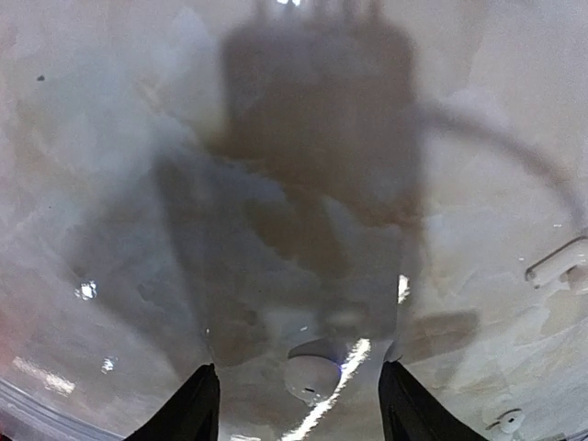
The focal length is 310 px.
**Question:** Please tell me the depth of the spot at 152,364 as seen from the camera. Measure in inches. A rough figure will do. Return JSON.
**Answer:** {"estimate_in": 4}

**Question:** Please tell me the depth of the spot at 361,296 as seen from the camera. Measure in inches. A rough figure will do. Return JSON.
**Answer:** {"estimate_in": 3}

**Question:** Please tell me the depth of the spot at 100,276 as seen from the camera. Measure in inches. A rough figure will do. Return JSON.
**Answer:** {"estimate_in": 3}

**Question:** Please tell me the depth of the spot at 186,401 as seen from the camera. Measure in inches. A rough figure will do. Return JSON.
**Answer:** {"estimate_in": 3}

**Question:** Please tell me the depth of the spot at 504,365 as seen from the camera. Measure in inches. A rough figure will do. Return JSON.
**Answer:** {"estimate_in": 4}

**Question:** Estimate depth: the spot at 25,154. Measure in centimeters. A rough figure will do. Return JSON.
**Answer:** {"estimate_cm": 6}

